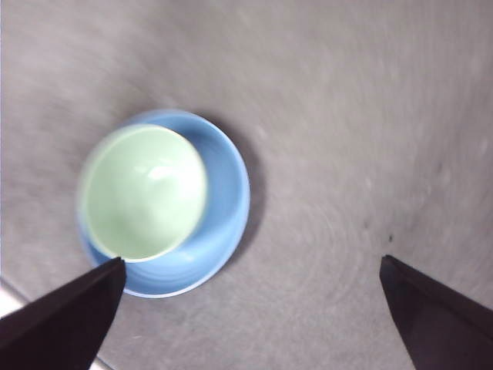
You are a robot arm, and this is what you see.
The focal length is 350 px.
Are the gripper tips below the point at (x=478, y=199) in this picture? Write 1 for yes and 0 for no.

1

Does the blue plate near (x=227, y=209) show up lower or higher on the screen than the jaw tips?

higher

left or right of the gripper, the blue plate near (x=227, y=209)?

left

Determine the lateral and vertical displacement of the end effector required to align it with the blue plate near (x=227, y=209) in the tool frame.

left 27 mm, down 87 mm

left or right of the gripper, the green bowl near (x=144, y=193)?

left

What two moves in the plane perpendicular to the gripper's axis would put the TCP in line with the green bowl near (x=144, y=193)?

left 123 mm, down 81 mm

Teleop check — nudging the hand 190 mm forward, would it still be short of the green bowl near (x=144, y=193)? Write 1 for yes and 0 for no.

1

